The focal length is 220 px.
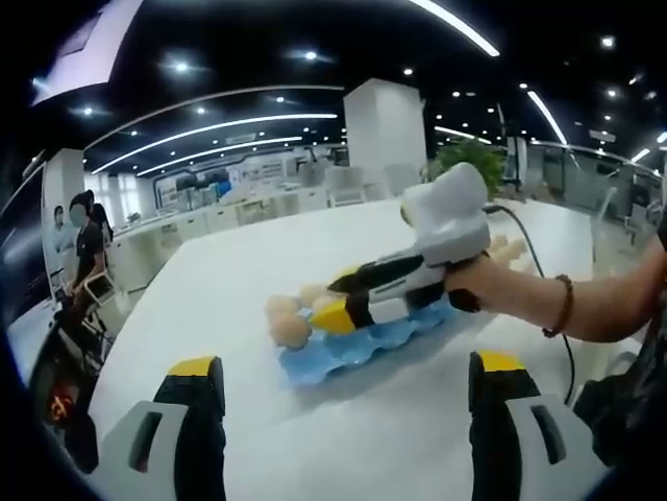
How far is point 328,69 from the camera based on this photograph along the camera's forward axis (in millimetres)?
2852

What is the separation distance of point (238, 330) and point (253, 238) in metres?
0.531

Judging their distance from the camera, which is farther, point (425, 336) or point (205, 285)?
point (205, 285)

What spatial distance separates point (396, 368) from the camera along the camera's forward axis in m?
0.210

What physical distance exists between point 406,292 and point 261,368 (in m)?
0.186

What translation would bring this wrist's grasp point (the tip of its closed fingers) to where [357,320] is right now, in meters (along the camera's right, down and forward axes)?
(0.017, 0.011, 0.072)

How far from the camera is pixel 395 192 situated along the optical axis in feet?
7.645

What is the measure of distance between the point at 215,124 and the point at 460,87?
516.1cm

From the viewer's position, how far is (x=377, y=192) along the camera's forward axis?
326.1 centimetres

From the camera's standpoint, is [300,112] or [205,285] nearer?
[205,285]

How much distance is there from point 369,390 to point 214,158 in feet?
19.246

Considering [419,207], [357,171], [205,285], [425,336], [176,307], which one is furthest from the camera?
[357,171]

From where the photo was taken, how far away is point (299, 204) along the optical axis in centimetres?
283.0

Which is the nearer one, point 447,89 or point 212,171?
point 447,89

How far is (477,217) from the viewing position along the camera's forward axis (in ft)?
0.512

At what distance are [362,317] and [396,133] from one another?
12.572ft

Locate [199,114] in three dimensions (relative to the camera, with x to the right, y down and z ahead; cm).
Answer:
(-286.3, -278.7, 308.9)

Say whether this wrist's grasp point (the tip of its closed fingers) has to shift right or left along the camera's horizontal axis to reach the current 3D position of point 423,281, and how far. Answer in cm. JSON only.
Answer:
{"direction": "right", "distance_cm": 7.1}

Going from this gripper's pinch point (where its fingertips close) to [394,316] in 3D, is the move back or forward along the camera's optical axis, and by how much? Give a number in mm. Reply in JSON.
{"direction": "forward", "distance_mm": 62}

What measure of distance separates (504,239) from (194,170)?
6.010 meters

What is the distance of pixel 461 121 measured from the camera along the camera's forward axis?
3933mm

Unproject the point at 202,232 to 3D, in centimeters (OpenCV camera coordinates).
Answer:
(-166.9, -25.4, 226.5)

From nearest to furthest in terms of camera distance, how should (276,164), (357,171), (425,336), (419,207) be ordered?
(419,207)
(425,336)
(357,171)
(276,164)

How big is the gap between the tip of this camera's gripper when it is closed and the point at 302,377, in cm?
10.5

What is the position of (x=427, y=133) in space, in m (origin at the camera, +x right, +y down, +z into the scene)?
(1.732, -2.435, 3.776)

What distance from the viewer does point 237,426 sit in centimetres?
14.6

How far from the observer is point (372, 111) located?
123.34 inches
